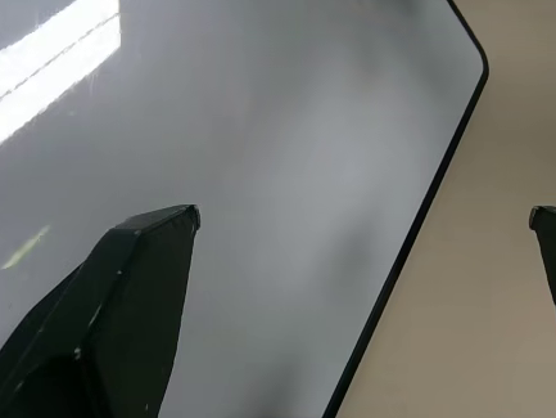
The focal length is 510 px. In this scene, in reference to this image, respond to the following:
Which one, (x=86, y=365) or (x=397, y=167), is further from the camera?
(x=397, y=167)

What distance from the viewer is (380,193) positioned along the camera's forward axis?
7.29 inches

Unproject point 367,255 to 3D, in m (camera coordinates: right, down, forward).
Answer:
(0.032, 0.016, 0.177)

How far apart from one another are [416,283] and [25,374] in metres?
0.146

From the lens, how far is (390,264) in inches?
7.21

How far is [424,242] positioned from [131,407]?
5.60 inches

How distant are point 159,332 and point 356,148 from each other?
0.384ft

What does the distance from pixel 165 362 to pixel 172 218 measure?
0.93 inches

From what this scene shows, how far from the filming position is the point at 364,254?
0.176 meters

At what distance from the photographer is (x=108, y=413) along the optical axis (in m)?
0.066

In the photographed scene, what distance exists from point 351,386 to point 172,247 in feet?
0.330

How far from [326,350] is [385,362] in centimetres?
2.4

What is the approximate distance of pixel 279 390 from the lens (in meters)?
0.142

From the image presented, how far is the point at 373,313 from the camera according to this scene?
0.572 feet

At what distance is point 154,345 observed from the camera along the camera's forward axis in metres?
0.080

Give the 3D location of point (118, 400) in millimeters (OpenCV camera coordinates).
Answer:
(-20, 24, 68)

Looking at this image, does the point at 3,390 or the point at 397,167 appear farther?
the point at 397,167

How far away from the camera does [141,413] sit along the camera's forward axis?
0.247 ft

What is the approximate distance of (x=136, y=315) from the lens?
0.240 ft

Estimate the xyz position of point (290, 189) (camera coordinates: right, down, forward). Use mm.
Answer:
(4, -6, 161)
